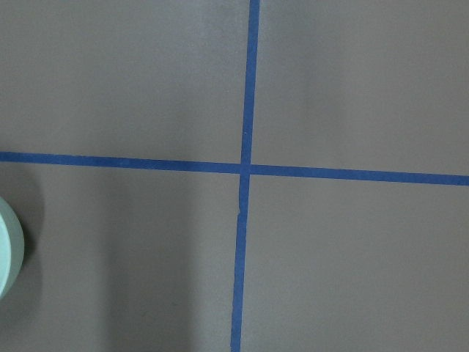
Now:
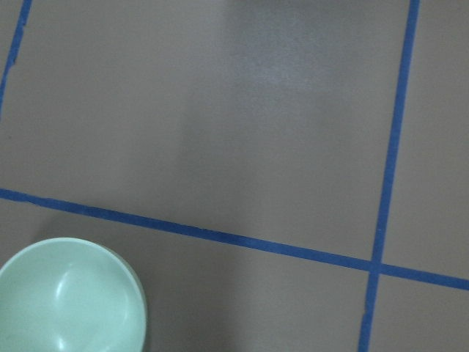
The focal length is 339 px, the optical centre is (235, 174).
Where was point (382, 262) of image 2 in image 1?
[251, 163]
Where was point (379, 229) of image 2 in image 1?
[245, 133]
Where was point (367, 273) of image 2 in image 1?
[238, 175]
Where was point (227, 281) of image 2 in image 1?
[107, 202]
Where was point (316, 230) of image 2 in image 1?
[185, 142]
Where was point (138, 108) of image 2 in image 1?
out of view
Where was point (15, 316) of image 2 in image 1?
out of view
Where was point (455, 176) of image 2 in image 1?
[313, 73]
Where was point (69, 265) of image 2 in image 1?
out of view
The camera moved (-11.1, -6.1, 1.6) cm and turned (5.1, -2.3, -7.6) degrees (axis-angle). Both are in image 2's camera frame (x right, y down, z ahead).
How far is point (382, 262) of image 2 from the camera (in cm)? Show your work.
In image 1: (251, 163)
Lens distortion: small
With the camera's turn undone = (251, 163) rotated by (-5.1, 2.3, 7.6) degrees = (264, 196)
Shift in x = 264 - 382 = -118 px
Pixels from centre = 264 - 235 = 29 px
Depth = (focal length * move right - pixels from centre * move ahead) / shift = (339 * (-11.1) - 29 * 1.6) / (-118) = (-3762.9 - 46.4) / (-118) = -3809.3 / (-118) = 32.3 cm
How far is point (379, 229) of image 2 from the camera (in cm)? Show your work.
In image 1: (245, 133)
Lens distortion: small
With the camera's turn undone = (245, 133) rotated by (-5.1, 2.3, 7.6) degrees = (262, 166)
Shift in x = 262 - 379 = -117 px
Pixels from centre = 262 - 235 = 27 px
Depth = (focal length * move right - pixels from centre * move ahead) / shift = (339 * (-11.1) - 27 * 1.6) / (-117) = (-3762.9 - 43.2) / (-117) = -3806.1 / (-117) = 32.5 cm
